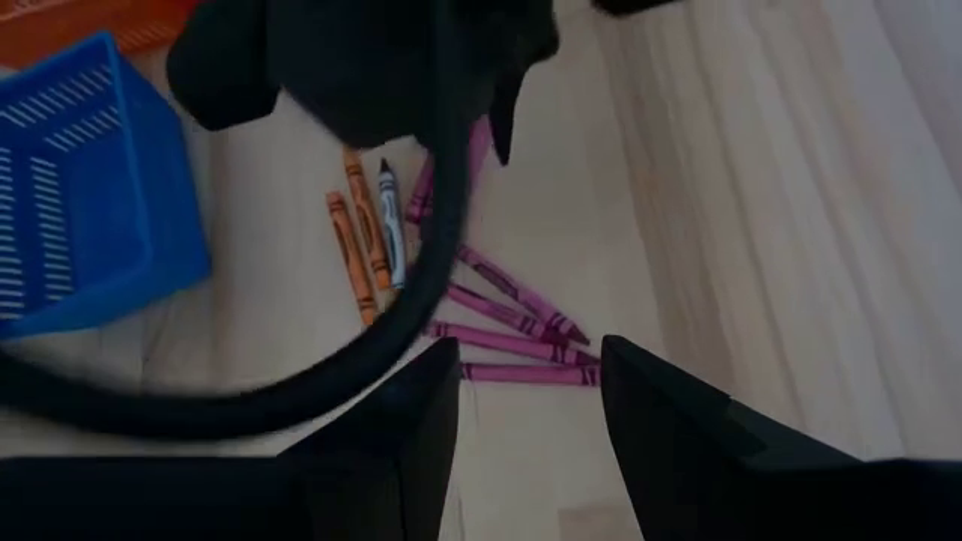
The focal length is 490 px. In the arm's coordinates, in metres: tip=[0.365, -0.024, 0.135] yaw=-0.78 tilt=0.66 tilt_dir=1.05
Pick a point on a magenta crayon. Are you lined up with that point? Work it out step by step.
Magenta crayon: pixel (492, 340)
Going straight down, the gripper lands at: (562, 385)
Gap right in the picture ≈ -0.035 m
Gap up in the picture ≈ 0.022 m
Picture right, in the arm's axes = (cos(yaw), sin(yaw)) = (cos(-0.78), sin(-0.78)) = (0.711, -0.703)
Picture up, in the arm's axes = (-sin(yaw), cos(yaw)) = (0.703, 0.711)
Move = gap right × picture right + gap up × picture up = -0.035 × (0.711, -0.703) + 0.022 × (0.703, 0.711) = (-0.009, 0.040) m
Goal = tip + move = (0.365, -0.024) + (-0.009, 0.040) = (0.356, 0.016) m
Distance to move = √((-0.009)² + 0.040²) = 0.041 m
Lined up (within 0.02 m)? 0.041 ≥ 0.02, so no
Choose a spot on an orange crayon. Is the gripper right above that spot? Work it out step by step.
Orange crayon: pixel (335, 200)
Going straight down, the gripper lands at: (562, 385)
Gap right in the picture ≈ -0.124 m
Gap up in the picture ≈ 0.104 m
Picture right, in the arm's axes = (cos(yaw), sin(yaw)) = (cos(-0.78), sin(-0.78)) = (0.711, -0.703)
Picture up, in the arm's axes = (-sin(yaw), cos(yaw)) = (0.703, 0.711)
Move = gap right × picture right + gap up × picture up = -0.124 × (0.711, -0.703) + 0.104 × (0.703, 0.711) = (-0.015, 0.161) m
Goal = tip + move = (0.365, -0.024) + (-0.015, 0.161) = (0.350, 0.137) m
Distance to move = √((-0.015)² + 0.161²) = 0.162 m
Lined up (within 0.02 m)? 0.162 ≥ 0.02, so no
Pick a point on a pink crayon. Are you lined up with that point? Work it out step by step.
Pink crayon: pixel (508, 286)
Going straight down, the gripper lands at: (562, 385)
Gap right in the picture ≈ -0.025 m
Gap up in the picture ≈ 0.050 m
Picture right, in the arm's axes = (cos(yaw), sin(yaw)) = (cos(-0.78), sin(-0.78)) = (0.711, -0.703)
Picture up, in the arm's axes = (-sin(yaw), cos(yaw)) = (0.703, 0.711)
Move = gap right × picture right + gap up × picture up = -0.025 × (0.711, -0.703) + 0.050 × (0.703, 0.711) = (0.017, 0.053) m
Goal = tip + move = (0.365, -0.024) + (0.017, 0.053) = (0.382, 0.029) m
Distance to move = √(0.017² + 0.053²) = 0.056 m
Lined up (within 0.02 m)? 0.056 ≥ 0.02, so no
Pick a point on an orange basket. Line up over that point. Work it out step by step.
Orange basket: pixel (45, 24)
Going straight down, the gripper lands at: (562, 385)
Gap right in the picture ≈ -0.313 m
Gap up in the picture ≈ 0.222 m
Picture right, in the arm's axes = (cos(yaw), sin(yaw)) = (cos(-0.78), sin(-0.78)) = (0.711, -0.703)
Picture up, in the arm's axes = (-sin(yaw), cos(yaw)) = (0.703, 0.711)
Move = gap right × picture right + gap up × picture up = -0.313 × (0.711, -0.703) + 0.222 × (0.703, 0.711) = (-0.066, 0.378) m
Goal = tip + move = (0.365, -0.024) + (-0.066, 0.378) = (0.299, 0.354) m
Distance to move = √((-0.066)² + 0.378²) = 0.384 m
Lined up already (within 0.02 m)? 0.384 ≥ 0.02, so no
